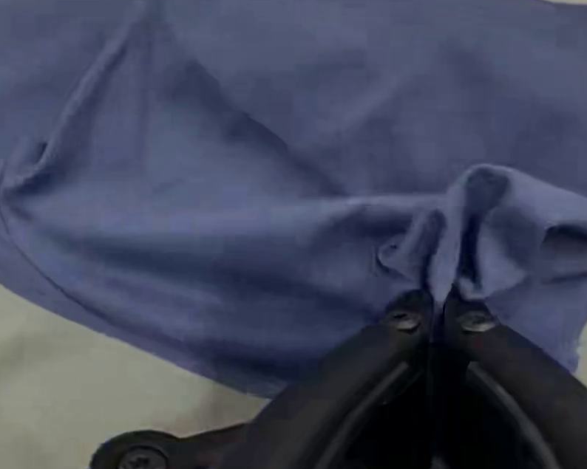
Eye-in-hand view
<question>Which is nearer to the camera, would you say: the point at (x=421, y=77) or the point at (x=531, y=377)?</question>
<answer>The point at (x=531, y=377).</answer>
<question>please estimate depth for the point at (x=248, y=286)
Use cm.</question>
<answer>About 12.8 cm.</answer>
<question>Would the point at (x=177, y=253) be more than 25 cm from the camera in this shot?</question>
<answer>No.</answer>
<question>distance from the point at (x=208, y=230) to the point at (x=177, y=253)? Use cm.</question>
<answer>About 1.3 cm.</answer>
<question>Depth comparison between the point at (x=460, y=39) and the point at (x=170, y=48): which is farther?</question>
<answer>The point at (x=170, y=48).</answer>
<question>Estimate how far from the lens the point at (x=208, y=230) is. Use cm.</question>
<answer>About 12.6 cm.</answer>
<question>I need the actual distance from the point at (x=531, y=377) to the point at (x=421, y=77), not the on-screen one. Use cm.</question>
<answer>About 10.2 cm.</answer>
